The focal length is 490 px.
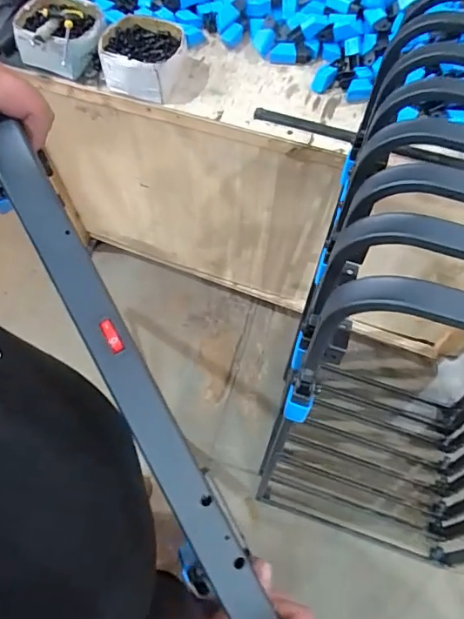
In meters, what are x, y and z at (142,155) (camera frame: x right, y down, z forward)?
(-0.209, -0.361, 1.114)

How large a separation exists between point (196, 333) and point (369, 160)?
1063 mm

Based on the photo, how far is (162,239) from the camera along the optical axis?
1429mm

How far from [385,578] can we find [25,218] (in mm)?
1252

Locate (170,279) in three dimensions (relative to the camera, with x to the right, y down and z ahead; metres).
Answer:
(-0.202, -0.100, 1.600)

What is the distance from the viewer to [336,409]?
1.38 meters

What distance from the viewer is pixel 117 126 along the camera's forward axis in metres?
1.04

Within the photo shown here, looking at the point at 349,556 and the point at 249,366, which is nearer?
the point at 349,556

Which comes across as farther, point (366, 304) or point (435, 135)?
point (435, 135)

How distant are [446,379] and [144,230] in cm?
98.8

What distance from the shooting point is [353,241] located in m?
0.45

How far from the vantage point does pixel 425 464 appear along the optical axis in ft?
4.33

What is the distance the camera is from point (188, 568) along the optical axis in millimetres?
563

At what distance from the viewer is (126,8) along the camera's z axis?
102.6 cm

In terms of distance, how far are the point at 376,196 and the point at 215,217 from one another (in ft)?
2.62

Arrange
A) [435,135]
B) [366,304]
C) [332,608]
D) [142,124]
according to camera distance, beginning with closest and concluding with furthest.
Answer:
[366,304] < [435,135] < [142,124] < [332,608]

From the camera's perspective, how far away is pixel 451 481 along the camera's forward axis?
1.27 m

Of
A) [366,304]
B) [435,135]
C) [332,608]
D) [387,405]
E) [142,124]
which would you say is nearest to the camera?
[366,304]

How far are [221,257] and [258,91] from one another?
0.54m

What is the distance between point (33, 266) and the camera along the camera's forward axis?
163.3 centimetres

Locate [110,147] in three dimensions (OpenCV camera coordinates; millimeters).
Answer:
(-287, -385, 1131)

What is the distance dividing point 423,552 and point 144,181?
113.7 centimetres

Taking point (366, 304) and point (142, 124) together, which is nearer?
point (366, 304)
